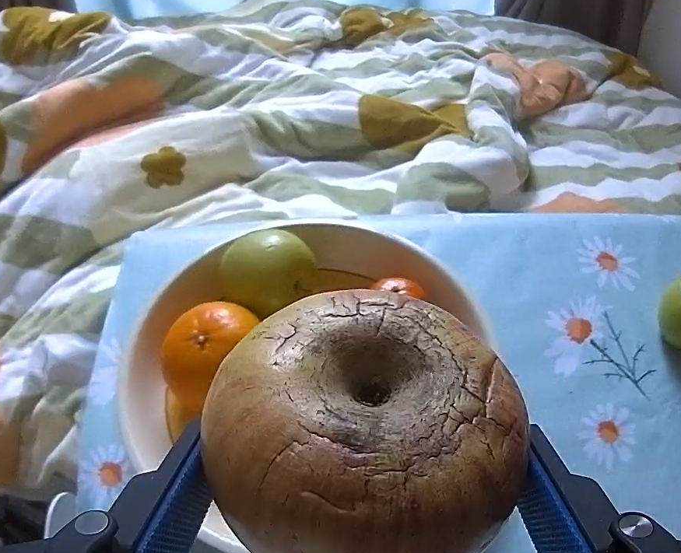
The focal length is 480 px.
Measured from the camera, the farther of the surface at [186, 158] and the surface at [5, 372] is the surface at [186, 158].
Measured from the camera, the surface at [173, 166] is 25.4 in away.
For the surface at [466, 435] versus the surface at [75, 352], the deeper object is the surface at [75, 352].
